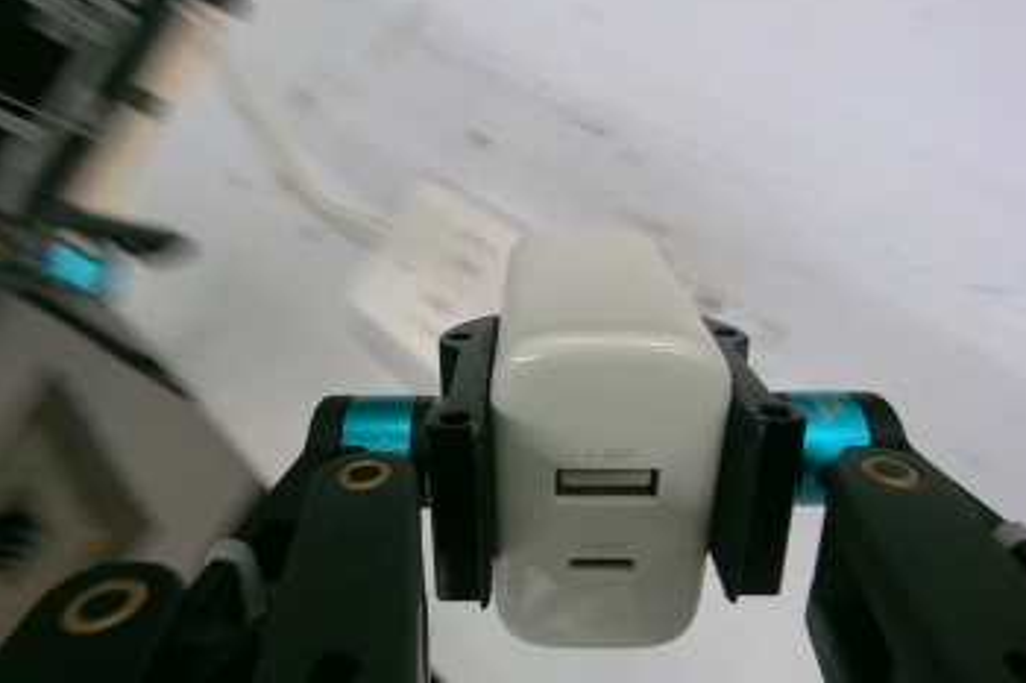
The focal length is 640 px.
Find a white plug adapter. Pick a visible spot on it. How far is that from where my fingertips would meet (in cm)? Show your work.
Where the fingertips would meet: at (570, 379), depth ~ 11.2 cm
White plug adapter: at (611, 373), depth ~ 8.2 cm
Ahead = object depth - fingertip depth = 8.2 - 11.2 = -3.0 cm
Right of the fingertips ~ 0.3 cm
Down from the fingertips ~ -0.3 cm
Straight-line distance = sqrt(ahead**2 + right**2 + down**2) = sqrt((-3.0)**2 + 0.3**2 + (-0.3)**2) = 3.0 cm
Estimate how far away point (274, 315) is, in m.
0.45
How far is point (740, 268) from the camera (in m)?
0.32
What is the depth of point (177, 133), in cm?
55.6
